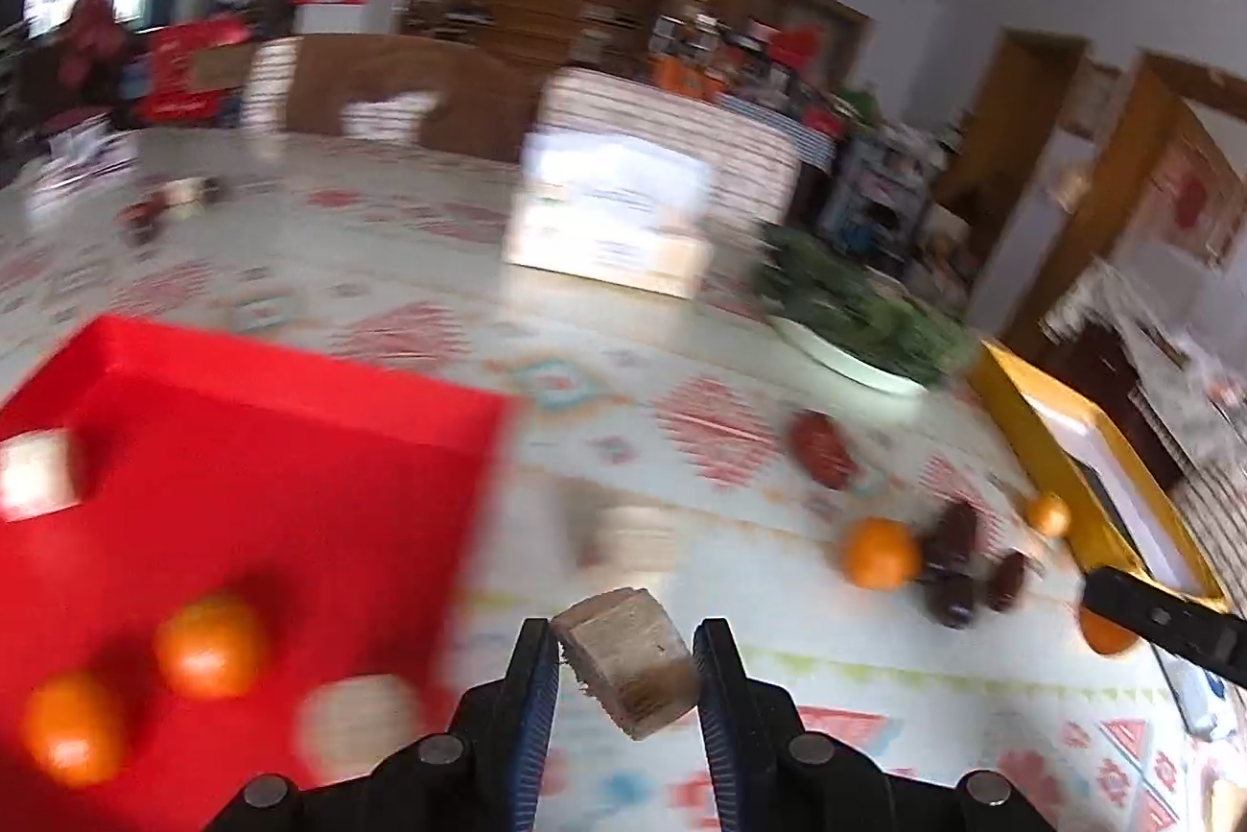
I need the width of the pale crumbly block at (625, 651). (in mm)
=> 20
If I drew a straight line from the pale crumbly block at (625, 651) to the orange at (209, 647), how long would it be (mm)?
=> 122
depth from camera for the orange at (209, 647)
(in mm)
=> 131
